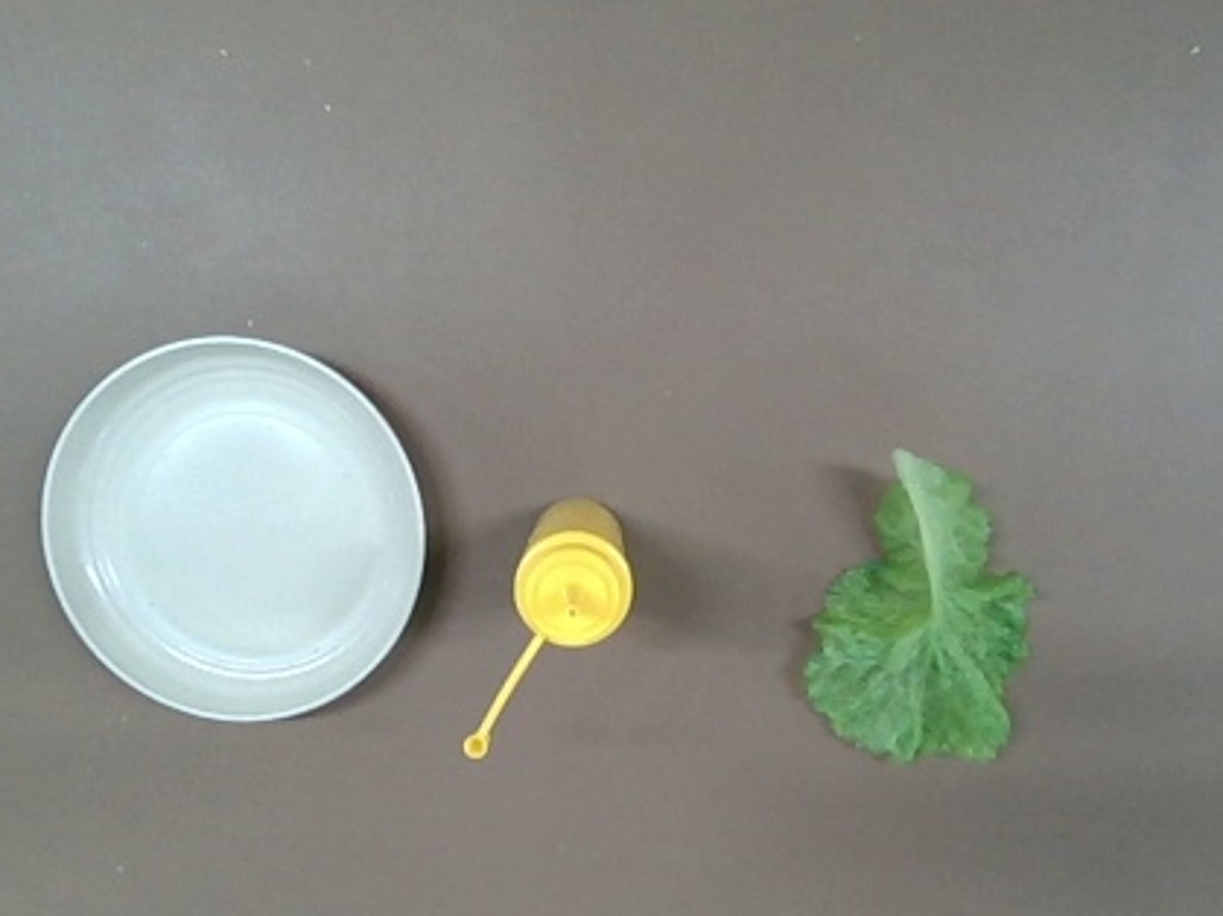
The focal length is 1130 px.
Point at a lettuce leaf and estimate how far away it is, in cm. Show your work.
Location: (923, 643)
Endpoints: (878, 753), (985, 513)
Size in the image = √((985 − 878)² + (753 − 513)²) = 263 px
Actual size ≈ 13.8 cm
Depth = focal length × actual size ÷ size in the image = 1130 × 13.8 ÷ 263 = 59.3 cm
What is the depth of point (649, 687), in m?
0.608
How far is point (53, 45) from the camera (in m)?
0.567
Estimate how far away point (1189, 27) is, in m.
0.552
